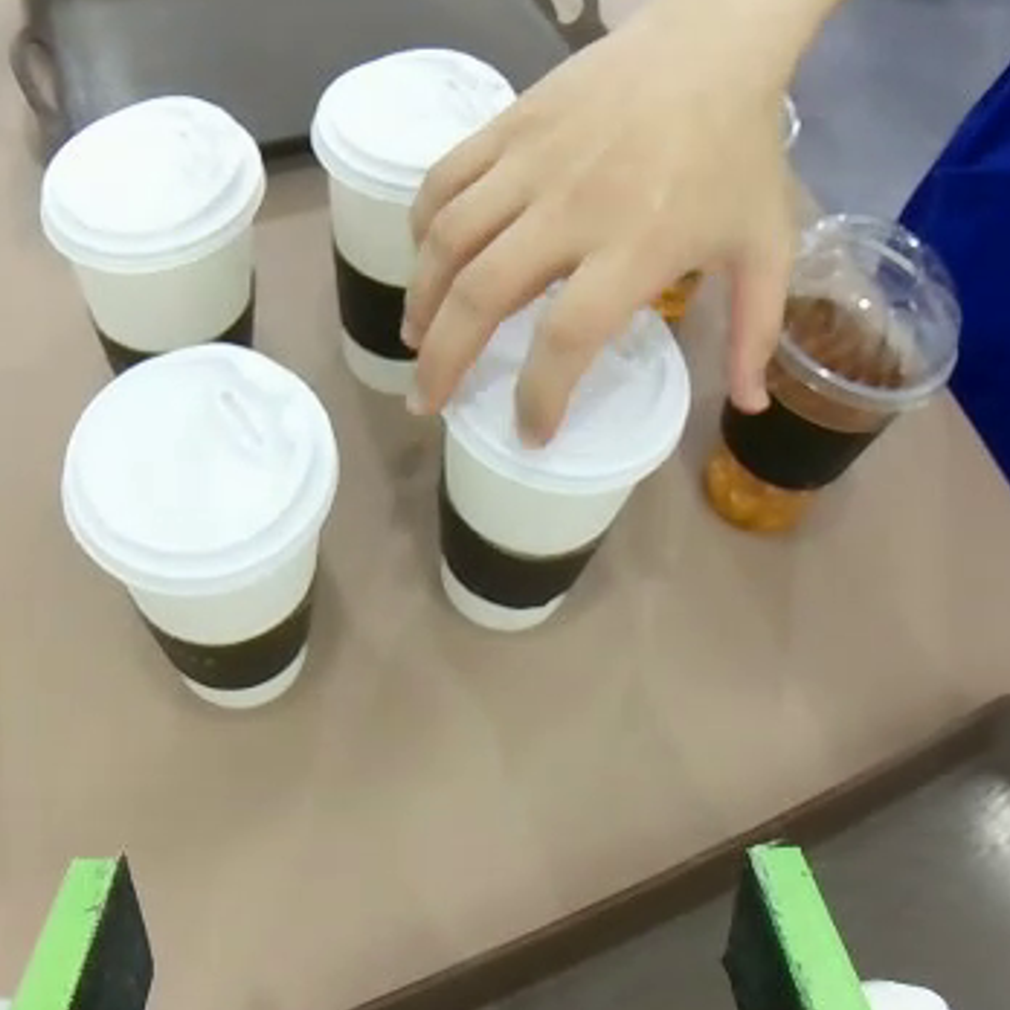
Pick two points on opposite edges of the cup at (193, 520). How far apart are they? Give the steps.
Real size ≈ 8.4 cm
Edge pixels: (61, 497), (319, 542)
Size in the image = √((319 - 61)² + (542 - 497)²) = 262 px
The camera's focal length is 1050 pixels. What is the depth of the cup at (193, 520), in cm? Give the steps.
Distance from the camera = focal length × real size / size in the image = 1050 × 8.4 / 262 = 33.7 cm
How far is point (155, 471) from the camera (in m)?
0.319
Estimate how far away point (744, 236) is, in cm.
31.6
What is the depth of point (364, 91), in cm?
40.6
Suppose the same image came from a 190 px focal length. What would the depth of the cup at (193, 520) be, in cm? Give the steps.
Distance from the camera = focal length × real size / size in the image = 190 × 8.4 / 262 = 6.1 cm
